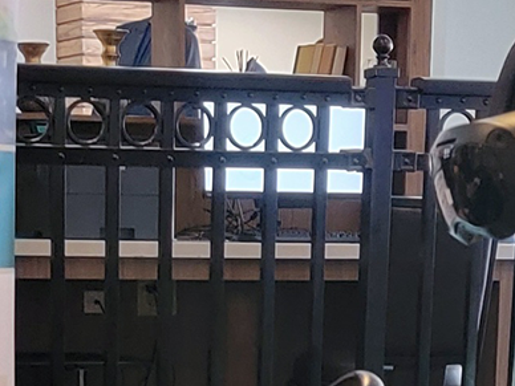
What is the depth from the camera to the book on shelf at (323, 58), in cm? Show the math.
Opposite edges: (295, 57), (346, 59)
Real size parallel to the image plane ~ 23.4 cm
Size in pixels = sqrt((346 - 295)**2 + (59 - 57)**2) = 51 px
Focal length ~ 1420 px
Distance = focal length * real size / size in pixels = 1420 * 23.4 / 51 = 651.5 cm
